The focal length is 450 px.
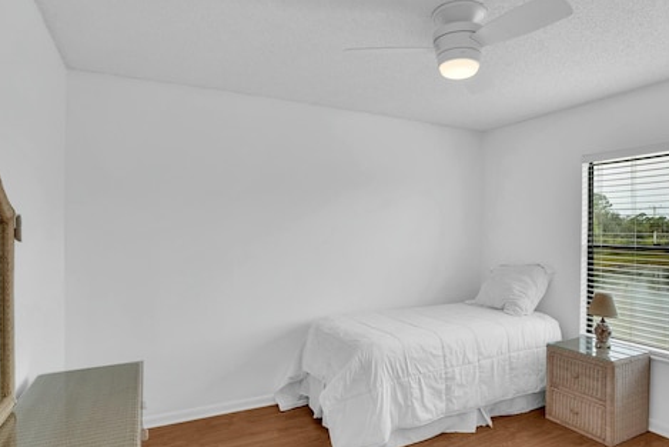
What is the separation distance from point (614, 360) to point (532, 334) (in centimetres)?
63

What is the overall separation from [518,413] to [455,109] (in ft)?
8.22

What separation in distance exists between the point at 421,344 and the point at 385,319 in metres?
0.61

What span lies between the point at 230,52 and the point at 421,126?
214 cm

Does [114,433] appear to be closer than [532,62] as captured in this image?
Yes

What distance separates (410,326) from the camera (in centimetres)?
328

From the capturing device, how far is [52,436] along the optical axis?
4.99 feet

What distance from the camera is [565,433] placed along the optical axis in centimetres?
296

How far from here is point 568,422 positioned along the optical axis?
3.04 metres

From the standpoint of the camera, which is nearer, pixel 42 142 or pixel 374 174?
pixel 42 142

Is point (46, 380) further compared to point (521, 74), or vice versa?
point (521, 74)

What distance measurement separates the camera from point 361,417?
2708 millimetres

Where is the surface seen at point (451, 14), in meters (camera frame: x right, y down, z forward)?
(0.54, -0.95, 2.02)

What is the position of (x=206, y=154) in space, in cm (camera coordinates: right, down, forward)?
(-94, -50, 337)

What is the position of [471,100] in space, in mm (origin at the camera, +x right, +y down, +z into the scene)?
(1099, -977, 3503)

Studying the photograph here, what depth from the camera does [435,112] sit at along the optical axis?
387 centimetres

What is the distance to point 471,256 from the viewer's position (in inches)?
177

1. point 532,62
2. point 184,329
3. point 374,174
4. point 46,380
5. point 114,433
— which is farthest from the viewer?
point 374,174

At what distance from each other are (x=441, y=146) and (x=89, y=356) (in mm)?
3399

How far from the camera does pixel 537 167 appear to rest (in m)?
3.91

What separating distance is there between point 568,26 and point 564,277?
7.15 ft

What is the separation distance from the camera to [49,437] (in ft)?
4.95

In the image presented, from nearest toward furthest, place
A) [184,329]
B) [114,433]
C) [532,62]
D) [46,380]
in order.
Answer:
[114,433] → [46,380] → [532,62] → [184,329]
